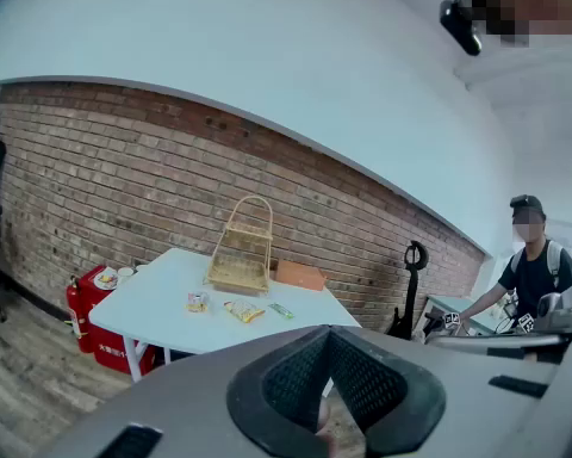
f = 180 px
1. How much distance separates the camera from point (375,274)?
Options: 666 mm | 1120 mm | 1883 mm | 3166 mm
1120 mm
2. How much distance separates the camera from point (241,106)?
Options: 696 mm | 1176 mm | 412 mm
696 mm
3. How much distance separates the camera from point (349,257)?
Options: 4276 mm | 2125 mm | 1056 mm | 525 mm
1056 mm
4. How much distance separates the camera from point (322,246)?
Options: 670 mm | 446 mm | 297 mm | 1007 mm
1007 mm
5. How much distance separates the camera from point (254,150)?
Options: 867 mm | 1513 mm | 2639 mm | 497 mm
867 mm
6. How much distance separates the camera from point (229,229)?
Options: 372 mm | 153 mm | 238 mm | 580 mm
580 mm
